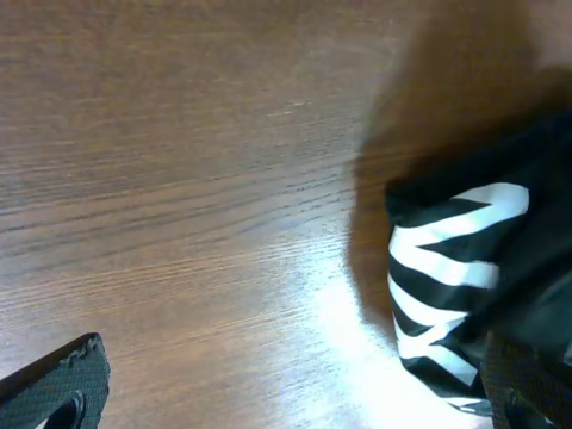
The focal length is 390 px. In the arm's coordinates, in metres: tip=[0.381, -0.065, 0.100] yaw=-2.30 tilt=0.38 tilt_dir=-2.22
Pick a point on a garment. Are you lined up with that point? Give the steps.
Garment: at (533, 237)
Going straight down, the gripper lands at: (211, 194)
Error right in the picture ≈ 0.154 m
Error up in the picture ≈ -0.022 m
Picture right, in the arm's axes = (cos(yaw), sin(yaw)) = (cos(-2.30), sin(-2.30)) = (-0.666, -0.746)
Picture up, in the arm's axes = (-sin(yaw), cos(yaw)) = (0.746, -0.666)
Move = error right × picture right + error up × picture up = 0.154 × (-0.666, -0.746) + (-0.022) × (0.746, -0.666) = (-0.119, -0.100) m
Goal = tip + move = (0.381, -0.065) + (-0.119, -0.100) = (0.262, -0.165) m
Length of the move = √((-0.119)² + (-0.100)²) = 0.155 m
Lined up (within 0.02 m)? 0.155 ≥ 0.02, so no
